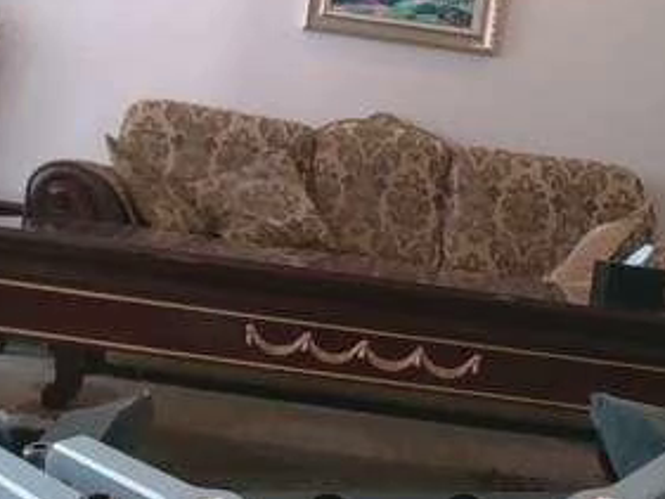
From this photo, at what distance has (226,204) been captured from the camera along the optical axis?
3.323 m

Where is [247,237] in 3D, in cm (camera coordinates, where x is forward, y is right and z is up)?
(320.8, -29.3, 4.5)

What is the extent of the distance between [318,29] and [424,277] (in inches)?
83.42

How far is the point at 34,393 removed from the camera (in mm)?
2611

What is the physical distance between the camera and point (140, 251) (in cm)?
175.4

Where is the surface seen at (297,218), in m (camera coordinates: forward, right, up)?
(3.345, -0.127, 0.115)

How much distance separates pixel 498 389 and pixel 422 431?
105.8 cm

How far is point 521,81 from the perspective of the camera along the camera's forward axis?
384.8 centimetres

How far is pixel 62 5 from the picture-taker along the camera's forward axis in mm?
3832

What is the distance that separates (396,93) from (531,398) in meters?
2.257

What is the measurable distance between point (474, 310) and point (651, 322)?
1.090 ft

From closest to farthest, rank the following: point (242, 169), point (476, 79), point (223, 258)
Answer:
point (223, 258) < point (242, 169) < point (476, 79)

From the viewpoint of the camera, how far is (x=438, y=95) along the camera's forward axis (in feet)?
12.640

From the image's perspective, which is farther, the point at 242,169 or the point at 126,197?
the point at 242,169

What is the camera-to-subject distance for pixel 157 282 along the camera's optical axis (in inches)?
70.31

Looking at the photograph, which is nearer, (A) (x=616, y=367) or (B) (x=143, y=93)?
(A) (x=616, y=367)

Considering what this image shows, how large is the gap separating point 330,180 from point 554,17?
3.957 feet

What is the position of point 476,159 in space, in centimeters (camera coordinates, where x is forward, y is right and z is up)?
(359.3, 55.9, 35.3)

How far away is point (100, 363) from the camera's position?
287.7 cm

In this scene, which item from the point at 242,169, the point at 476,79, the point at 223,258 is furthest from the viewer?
the point at 476,79

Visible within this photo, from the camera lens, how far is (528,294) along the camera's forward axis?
1852 mm

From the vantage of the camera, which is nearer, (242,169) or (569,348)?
(569,348)

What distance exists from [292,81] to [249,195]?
2.377 feet
